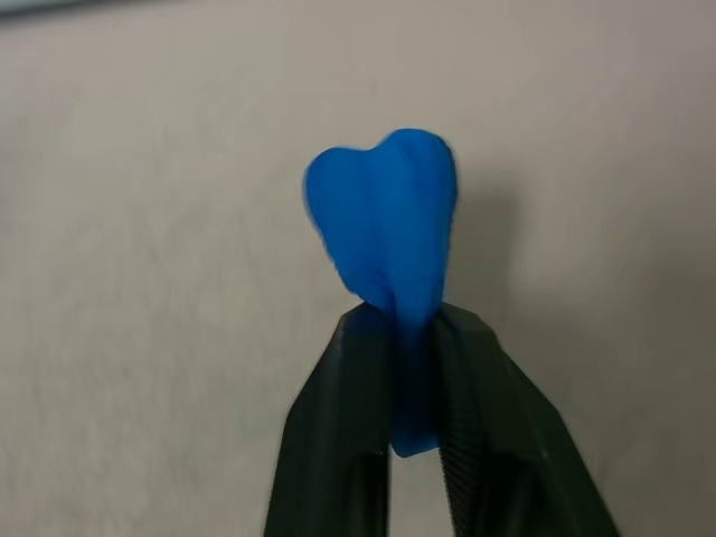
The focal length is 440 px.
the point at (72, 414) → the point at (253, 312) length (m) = 0.06
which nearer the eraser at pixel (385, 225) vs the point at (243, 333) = eraser at pixel (385, 225)
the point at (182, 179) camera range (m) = 0.16
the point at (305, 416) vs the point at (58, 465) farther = point at (58, 465)
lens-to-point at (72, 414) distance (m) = 0.14
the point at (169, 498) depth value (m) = 0.13
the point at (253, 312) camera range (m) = 0.14
